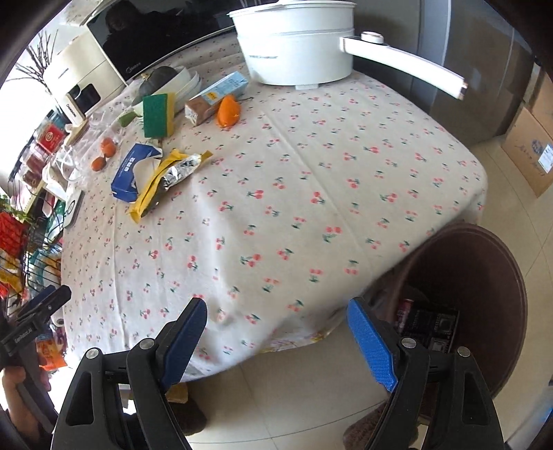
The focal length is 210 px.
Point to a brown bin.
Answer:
(484, 263)

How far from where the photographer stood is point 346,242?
18.6 cm

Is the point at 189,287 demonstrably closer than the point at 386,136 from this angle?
Yes

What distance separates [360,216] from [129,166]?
13.97 inches

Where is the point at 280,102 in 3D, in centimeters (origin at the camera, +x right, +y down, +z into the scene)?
(0.5, -23.7, 30.3)

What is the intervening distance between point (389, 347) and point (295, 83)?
1.310 feet

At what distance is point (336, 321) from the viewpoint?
1.043 ft

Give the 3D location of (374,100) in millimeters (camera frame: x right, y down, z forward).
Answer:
(164, -241, 274)

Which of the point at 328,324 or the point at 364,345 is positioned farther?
the point at 328,324

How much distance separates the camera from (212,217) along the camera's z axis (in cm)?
22.8

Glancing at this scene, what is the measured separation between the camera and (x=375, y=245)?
180 mm

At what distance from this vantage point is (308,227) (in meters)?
0.20

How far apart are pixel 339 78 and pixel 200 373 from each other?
52.4cm

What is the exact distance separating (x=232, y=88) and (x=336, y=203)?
27.8 centimetres

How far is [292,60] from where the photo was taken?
0.837 feet

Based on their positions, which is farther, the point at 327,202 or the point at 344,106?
the point at 344,106

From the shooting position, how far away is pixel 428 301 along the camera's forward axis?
0.42 metres

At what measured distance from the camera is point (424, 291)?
0.42m
